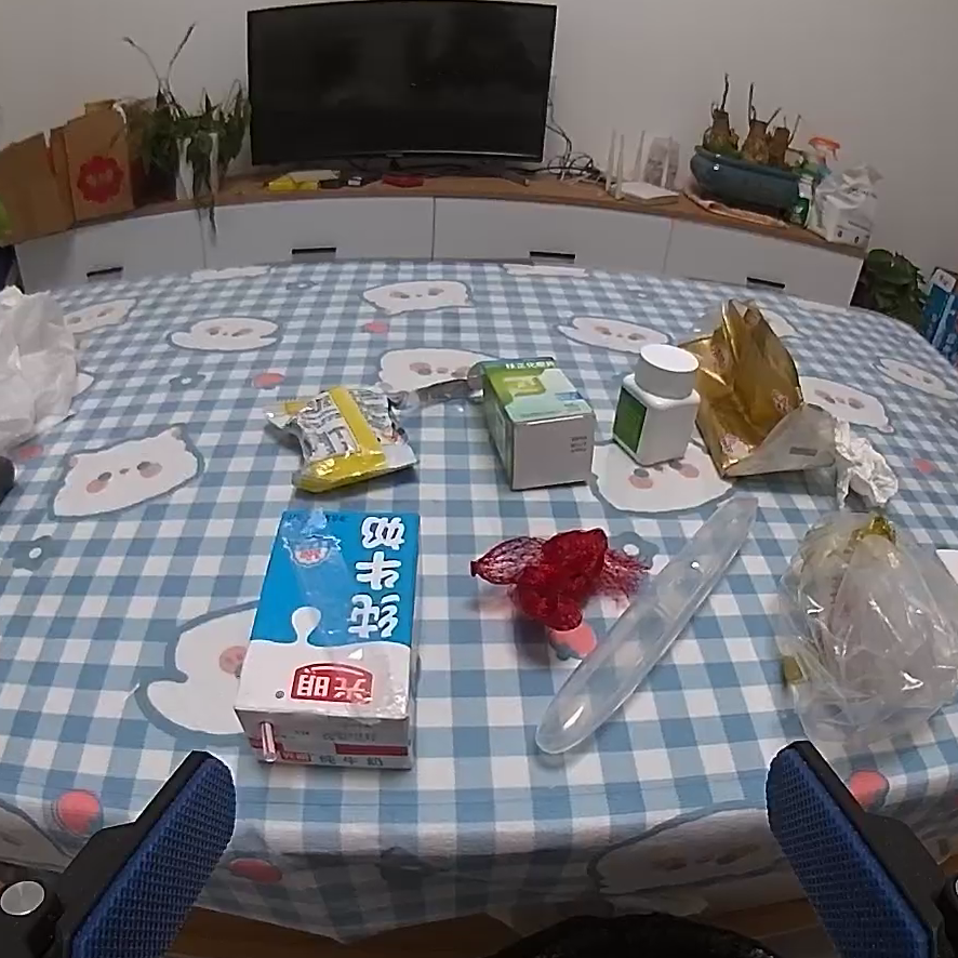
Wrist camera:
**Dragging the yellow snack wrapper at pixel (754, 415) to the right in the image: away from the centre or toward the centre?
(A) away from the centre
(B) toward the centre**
(A) away from the centre

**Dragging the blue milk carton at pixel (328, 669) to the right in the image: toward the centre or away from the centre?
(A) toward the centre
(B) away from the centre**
(A) toward the centre

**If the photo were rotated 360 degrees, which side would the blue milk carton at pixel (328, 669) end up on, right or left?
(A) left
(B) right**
(A) left

